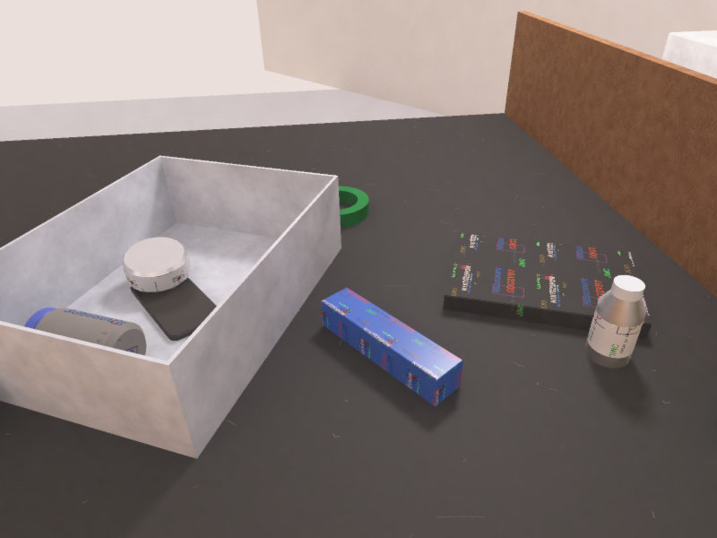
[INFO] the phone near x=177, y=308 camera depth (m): 0.667
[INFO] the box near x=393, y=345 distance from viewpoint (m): 0.558
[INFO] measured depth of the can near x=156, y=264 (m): 0.687
